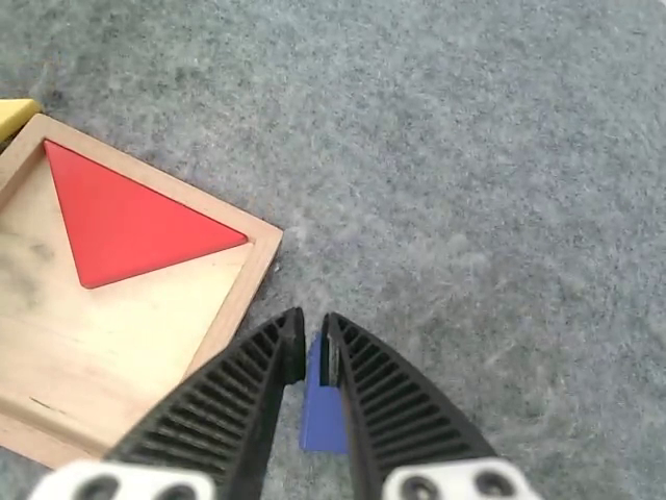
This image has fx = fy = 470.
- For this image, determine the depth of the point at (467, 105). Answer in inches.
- It's roughly 10.2 in from the lens.
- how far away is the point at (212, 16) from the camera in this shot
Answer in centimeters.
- Maybe 24.5 cm.
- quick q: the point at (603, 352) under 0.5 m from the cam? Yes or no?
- yes
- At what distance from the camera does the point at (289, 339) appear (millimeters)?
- Approximately 121 mm.
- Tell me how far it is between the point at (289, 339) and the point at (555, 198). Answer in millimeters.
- Estimated: 188 mm.
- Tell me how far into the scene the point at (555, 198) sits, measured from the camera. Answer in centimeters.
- Depth: 25.0 cm.
